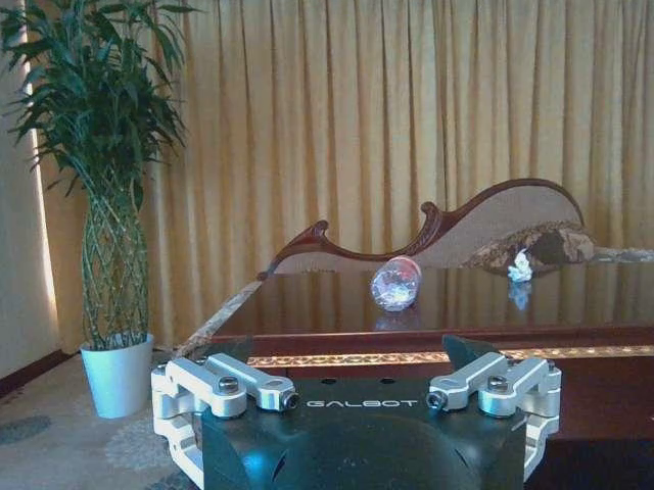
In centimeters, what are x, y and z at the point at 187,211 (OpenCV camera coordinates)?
(-90.6, -24.4, 256.8)

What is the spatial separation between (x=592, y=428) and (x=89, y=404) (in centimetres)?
224.9

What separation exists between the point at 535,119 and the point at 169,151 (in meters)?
2.356

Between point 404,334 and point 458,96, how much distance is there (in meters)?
2.422

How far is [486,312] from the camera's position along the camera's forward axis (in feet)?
1.790

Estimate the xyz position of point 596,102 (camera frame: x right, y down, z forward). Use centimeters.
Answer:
(171.4, -94.8, 256.2)

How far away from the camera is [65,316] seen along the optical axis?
8.553ft

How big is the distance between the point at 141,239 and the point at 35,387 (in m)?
1.116

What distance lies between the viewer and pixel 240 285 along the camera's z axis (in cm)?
264.6

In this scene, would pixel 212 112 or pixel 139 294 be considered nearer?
pixel 139 294

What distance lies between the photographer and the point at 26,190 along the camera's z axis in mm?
2404

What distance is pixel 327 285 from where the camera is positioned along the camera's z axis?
2.513 ft

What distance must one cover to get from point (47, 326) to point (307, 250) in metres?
1.818

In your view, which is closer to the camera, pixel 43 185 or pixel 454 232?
pixel 454 232

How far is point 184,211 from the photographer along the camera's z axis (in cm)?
257.0

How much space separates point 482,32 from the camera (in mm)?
2520

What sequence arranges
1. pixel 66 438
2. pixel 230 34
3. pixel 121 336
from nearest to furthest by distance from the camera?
pixel 66 438
pixel 121 336
pixel 230 34

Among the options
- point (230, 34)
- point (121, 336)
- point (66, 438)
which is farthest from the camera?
point (230, 34)

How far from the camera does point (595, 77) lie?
2.544m

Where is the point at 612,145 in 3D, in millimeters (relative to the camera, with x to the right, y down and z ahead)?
(1809, -668, 2548)

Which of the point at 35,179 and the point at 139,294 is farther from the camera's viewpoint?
the point at 35,179

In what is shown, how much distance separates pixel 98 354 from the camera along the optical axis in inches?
72.39

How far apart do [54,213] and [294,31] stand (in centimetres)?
190.2
